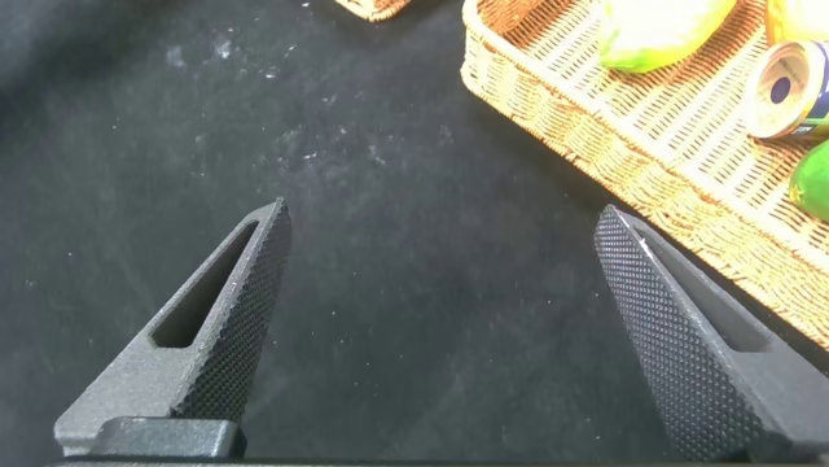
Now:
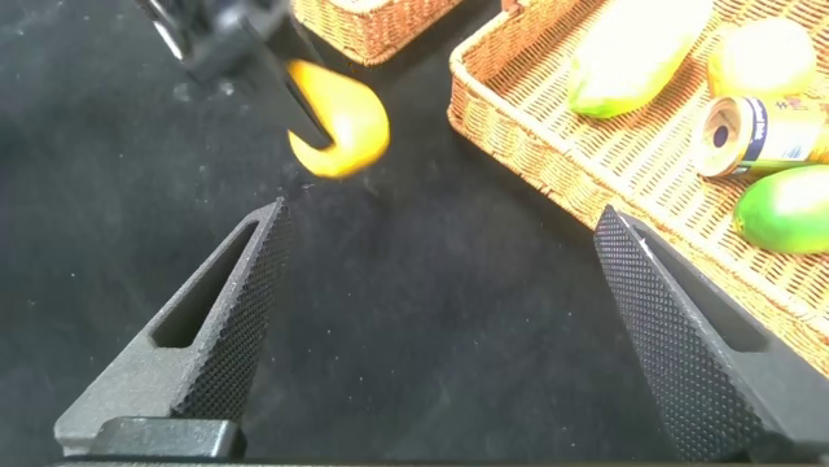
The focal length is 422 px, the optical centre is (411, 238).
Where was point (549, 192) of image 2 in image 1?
[575, 159]
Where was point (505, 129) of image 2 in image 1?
[526, 87]
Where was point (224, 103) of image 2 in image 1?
[220, 67]
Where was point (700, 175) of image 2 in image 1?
[751, 137]
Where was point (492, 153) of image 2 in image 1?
[511, 116]
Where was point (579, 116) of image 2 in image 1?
[611, 71]
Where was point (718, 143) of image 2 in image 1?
[776, 98]
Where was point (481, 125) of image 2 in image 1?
[498, 84]
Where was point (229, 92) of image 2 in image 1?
[226, 55]
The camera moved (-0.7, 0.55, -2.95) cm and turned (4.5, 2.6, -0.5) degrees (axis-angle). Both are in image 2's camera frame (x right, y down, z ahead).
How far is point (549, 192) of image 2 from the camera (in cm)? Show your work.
Same point in image 1: (575, 159)
Lens distortion: small
With the camera's turn undone = (575, 159) rotated by (-4.5, -2.6, 0.5) degrees = (552, 195)
Shift in x = 552 - 549 = 3 px, too small to triangulate
Depth by eye ~ 36.9 cm
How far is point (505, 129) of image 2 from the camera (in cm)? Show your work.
Same point in image 1: (526, 87)
Lens distortion: small
With the camera's turn undone = (526, 87) rotated by (-4.5, -2.6, 0.5) degrees = (504, 126)
Shift in y = 126 - 129 = -3 px, too small to triangulate
Depth by eye ~ 35.1 cm
